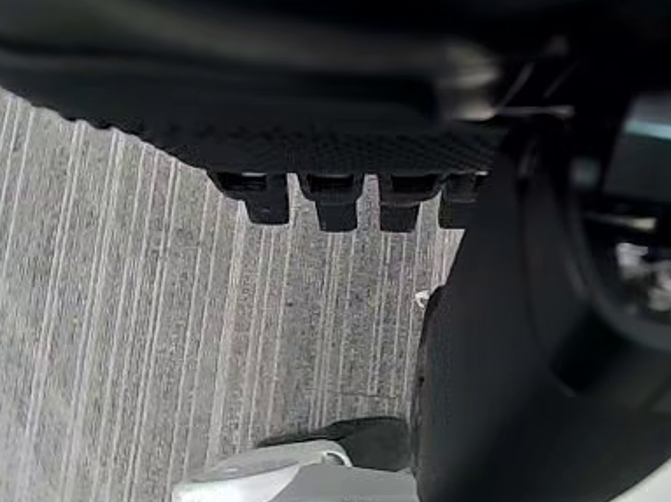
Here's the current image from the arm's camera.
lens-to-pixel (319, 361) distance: 619 millimeters
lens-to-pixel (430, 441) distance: 80 millimeters
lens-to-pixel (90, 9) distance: 49 millimeters
